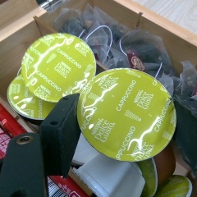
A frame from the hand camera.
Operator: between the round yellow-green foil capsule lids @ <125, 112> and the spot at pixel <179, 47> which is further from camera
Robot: The spot at pixel <179, 47> is farther.
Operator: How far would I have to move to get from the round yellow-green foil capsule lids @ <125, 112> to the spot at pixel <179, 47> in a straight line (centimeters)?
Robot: About 10.8 cm apart.
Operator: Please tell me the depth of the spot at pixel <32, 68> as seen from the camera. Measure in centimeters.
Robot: It's about 13.1 cm away.
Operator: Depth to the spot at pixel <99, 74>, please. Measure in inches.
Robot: Approximately 3.8 in.
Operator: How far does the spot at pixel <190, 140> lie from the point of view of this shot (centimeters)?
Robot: 7.6 cm or so.
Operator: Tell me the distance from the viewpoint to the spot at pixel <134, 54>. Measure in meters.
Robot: 0.160 m.
